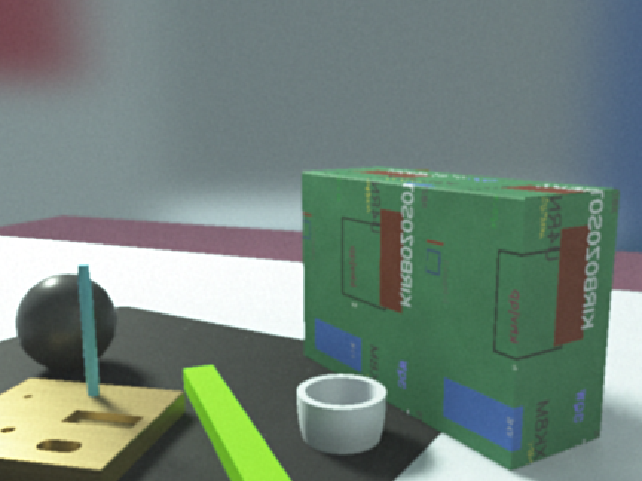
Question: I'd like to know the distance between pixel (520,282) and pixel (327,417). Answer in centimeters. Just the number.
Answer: 9.8

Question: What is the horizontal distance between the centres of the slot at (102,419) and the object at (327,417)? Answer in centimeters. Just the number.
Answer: 10.8

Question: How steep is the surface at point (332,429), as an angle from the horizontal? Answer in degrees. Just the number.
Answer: 85

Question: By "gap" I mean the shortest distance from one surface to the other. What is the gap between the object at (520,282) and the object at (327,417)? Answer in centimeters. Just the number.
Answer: 2.0

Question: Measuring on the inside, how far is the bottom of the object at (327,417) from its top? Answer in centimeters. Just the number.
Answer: 1.9

